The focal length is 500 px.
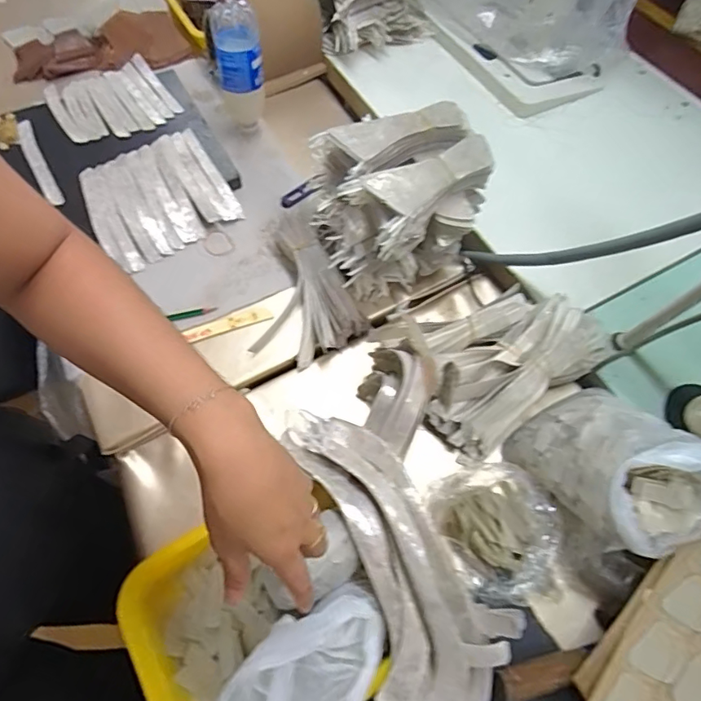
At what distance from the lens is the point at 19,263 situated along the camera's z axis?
1.045ft

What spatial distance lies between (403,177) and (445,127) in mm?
99

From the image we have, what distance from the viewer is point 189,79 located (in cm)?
81.6

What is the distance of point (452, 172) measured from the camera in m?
0.54

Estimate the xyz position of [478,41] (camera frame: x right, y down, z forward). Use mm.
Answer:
(231, -561, 837)

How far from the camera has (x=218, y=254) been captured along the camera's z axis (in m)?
0.68

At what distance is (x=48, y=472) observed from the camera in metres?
0.47

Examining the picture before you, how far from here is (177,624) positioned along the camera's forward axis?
1.625 ft

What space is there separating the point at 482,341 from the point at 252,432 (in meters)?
0.38

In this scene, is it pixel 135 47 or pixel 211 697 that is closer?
pixel 211 697

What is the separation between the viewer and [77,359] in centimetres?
34.7

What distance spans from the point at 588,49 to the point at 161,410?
0.91 m

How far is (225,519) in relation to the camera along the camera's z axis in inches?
12.59

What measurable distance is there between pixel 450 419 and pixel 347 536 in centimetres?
17.4

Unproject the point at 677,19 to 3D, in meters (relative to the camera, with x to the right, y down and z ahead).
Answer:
(1.429, -1.447, 2.025)

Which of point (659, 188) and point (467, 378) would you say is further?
point (659, 188)

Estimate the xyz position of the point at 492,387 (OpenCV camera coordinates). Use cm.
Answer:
(15.6, 3.7, 55.8)

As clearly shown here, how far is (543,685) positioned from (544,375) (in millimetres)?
276

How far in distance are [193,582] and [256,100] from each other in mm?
688

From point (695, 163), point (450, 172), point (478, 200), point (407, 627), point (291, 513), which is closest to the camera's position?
point (291, 513)

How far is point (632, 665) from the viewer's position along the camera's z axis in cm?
45.8

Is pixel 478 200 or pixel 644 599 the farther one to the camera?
pixel 478 200

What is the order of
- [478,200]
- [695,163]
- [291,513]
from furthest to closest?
[695,163]
[478,200]
[291,513]
